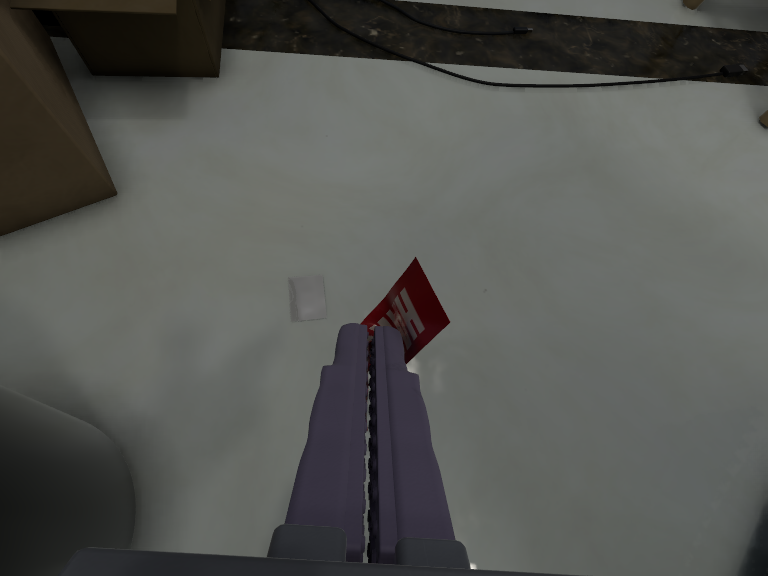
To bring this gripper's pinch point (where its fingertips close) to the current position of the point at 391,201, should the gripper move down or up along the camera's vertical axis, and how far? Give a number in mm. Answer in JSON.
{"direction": "up", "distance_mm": 138}

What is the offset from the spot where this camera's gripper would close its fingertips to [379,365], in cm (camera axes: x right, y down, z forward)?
(0.5, 0.3, -3.5)

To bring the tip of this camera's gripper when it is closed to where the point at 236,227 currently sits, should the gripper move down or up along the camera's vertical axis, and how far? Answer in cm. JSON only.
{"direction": "up", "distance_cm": 9.7}

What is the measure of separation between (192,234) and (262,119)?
20.2cm

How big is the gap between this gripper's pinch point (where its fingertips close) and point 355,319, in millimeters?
288

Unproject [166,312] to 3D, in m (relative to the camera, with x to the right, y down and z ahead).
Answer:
(-0.238, 0.027, 0.434)

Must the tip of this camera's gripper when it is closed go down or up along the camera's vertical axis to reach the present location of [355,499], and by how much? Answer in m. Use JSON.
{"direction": "down", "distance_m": 0.019}

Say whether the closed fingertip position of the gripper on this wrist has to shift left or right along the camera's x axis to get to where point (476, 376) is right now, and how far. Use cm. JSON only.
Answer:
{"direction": "right", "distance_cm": 10.9}

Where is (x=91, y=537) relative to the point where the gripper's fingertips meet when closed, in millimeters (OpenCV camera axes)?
(-193, 147, 104)

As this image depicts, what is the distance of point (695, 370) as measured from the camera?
1.545 feet

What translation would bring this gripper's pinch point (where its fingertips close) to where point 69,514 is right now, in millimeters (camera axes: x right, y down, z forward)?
(-188, 117, 79)

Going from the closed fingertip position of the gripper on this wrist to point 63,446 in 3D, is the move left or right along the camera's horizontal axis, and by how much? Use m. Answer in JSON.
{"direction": "left", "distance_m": 0.209}

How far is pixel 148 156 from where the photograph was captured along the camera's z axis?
515mm

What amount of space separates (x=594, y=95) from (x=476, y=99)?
0.207 m

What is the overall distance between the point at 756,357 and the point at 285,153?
65.2 centimetres

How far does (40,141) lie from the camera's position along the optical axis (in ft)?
1.273

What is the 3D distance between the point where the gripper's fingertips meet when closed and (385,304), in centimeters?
1.8

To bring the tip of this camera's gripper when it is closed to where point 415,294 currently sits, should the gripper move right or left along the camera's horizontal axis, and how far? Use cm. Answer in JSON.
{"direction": "right", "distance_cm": 1.9}

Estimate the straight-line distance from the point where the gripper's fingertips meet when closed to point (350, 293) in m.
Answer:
0.302

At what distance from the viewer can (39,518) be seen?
0.215 m
